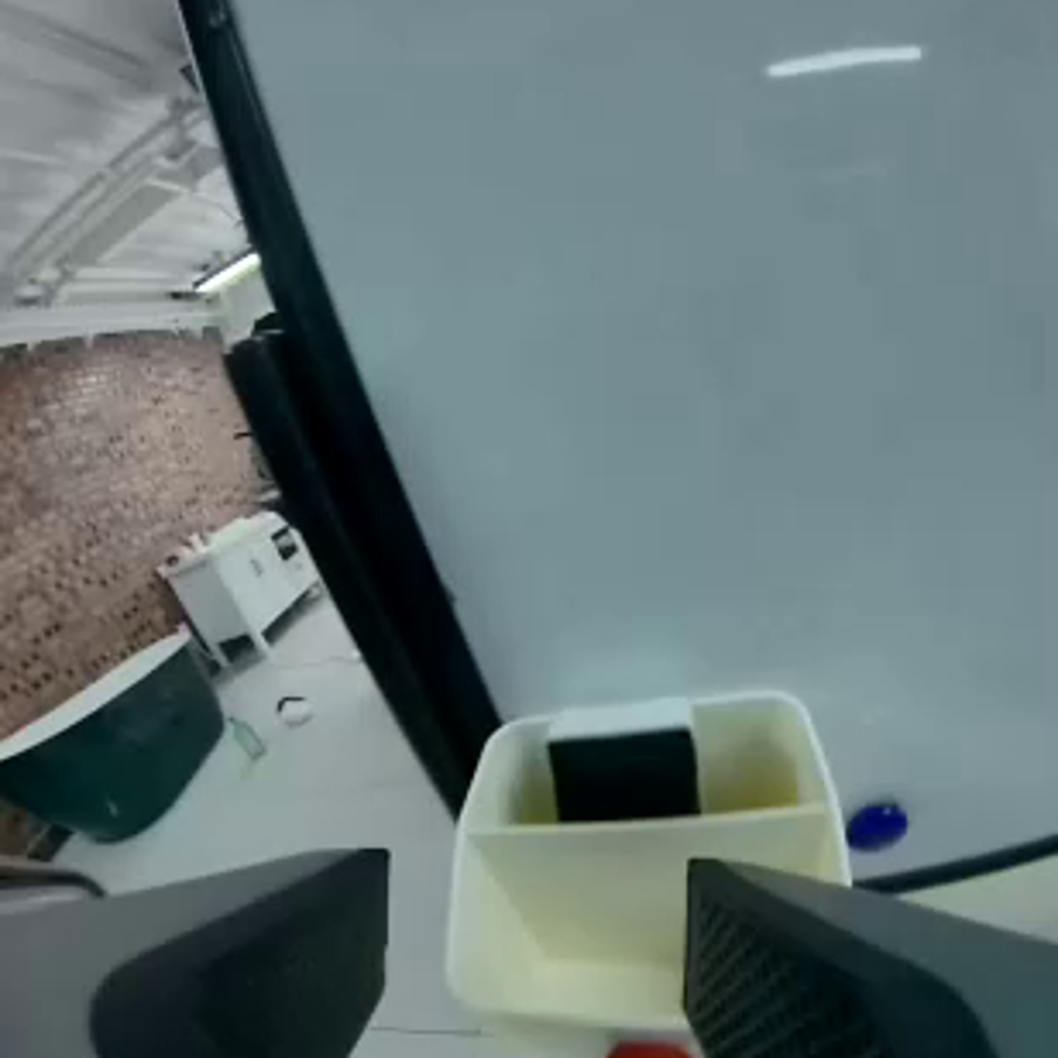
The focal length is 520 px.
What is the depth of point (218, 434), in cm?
320.7
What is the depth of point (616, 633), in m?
0.186
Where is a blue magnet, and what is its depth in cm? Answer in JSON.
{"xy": [874, 833], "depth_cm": 19.8}
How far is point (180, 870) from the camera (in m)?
1.523
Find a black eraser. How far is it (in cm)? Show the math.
Pixel: (620, 767)
Opposite edges: (552, 766), (696, 757)
Size in the image = √((696 - 552)² + (766 - 757)²) = 144 px
Real size ≈ 5.4 cm
Depth = focal length · real size / size in the image = 520 · 5.4 / 144 = 19.5 cm
